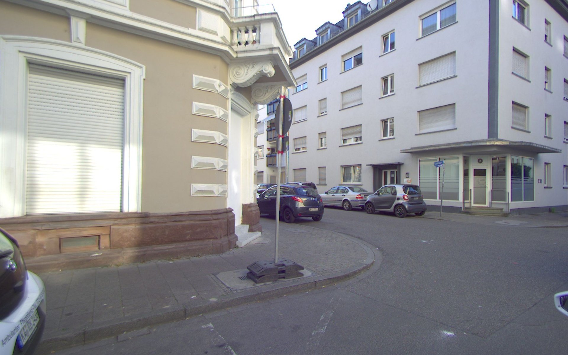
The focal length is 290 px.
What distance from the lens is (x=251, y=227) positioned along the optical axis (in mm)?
8181

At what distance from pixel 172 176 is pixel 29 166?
222cm

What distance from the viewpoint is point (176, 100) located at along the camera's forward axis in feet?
19.1

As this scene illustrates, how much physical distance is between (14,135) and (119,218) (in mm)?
1947

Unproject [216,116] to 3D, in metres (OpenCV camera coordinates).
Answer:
(-1.50, -1.32, 6.33)

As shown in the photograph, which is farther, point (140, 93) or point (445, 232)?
point (445, 232)

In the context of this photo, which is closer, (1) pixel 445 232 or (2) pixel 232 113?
(2) pixel 232 113

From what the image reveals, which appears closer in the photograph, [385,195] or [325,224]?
[325,224]

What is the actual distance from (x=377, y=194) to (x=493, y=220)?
495cm

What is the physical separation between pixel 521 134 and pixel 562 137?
833cm

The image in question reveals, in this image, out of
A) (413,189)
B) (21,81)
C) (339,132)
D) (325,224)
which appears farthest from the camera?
(339,132)

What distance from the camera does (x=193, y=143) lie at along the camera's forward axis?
236 inches

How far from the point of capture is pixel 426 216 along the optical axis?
13349 millimetres

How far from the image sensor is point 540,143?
17.4 m

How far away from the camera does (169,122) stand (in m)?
5.73

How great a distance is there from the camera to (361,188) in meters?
17.3

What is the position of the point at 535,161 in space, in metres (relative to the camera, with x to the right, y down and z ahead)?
(14.44, -1.03, 16.89)

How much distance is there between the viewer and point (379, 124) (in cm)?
1960

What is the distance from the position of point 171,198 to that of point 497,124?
15.6 metres

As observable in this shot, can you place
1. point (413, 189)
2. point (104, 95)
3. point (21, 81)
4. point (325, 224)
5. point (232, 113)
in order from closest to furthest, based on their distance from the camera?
point (21, 81), point (104, 95), point (232, 113), point (325, 224), point (413, 189)

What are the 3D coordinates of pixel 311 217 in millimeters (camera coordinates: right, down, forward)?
(1080, 1560, 12351)

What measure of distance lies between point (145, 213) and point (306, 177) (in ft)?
69.1

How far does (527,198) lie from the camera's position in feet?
53.5
